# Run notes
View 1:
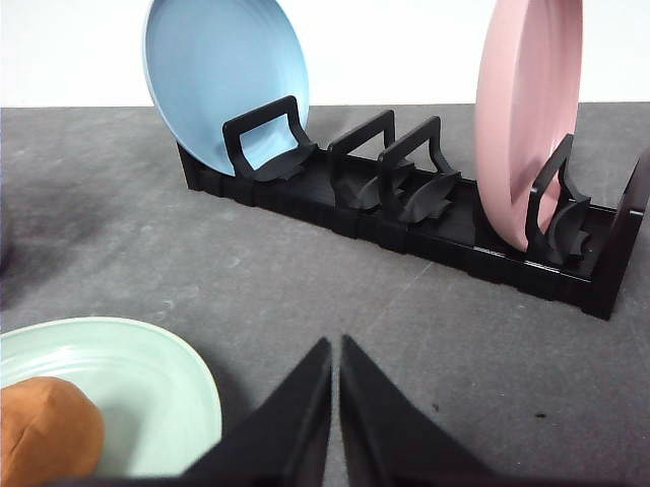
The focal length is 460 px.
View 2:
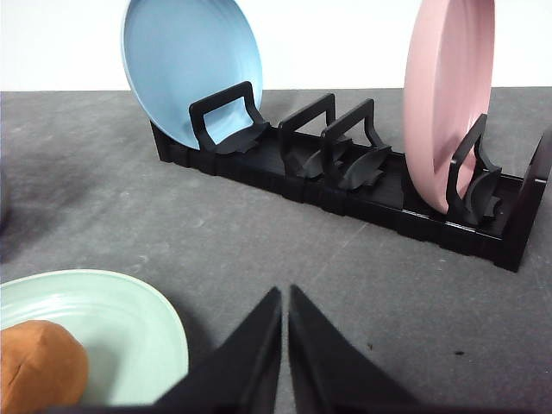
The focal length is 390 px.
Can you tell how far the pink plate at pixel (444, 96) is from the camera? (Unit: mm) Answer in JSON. {"answer_mm": 351}
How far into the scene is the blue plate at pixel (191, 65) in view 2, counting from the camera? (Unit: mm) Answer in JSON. {"answer_mm": 467}
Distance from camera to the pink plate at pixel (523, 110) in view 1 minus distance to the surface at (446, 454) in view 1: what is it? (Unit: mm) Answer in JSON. {"answer_mm": 278}
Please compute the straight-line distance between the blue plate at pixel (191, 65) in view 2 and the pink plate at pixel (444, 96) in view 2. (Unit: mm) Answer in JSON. {"answer_mm": 289}
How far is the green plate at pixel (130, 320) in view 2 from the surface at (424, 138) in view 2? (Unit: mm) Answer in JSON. {"answer_mm": 230}
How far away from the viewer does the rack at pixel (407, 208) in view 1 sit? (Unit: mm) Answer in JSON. {"answer_mm": 371}
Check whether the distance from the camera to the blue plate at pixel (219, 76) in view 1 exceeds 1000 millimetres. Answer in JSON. {"answer": false}
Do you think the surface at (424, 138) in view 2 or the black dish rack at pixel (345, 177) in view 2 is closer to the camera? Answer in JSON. {"answer": "surface at (424, 138) in view 2"}
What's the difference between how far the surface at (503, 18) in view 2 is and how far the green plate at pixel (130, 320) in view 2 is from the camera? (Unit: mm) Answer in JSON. {"answer_mm": 328}
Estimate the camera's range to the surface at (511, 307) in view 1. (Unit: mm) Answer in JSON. {"answer_mm": 311}
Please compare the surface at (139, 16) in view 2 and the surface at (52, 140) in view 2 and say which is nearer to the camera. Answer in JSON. {"answer": "surface at (139, 16) in view 2"}
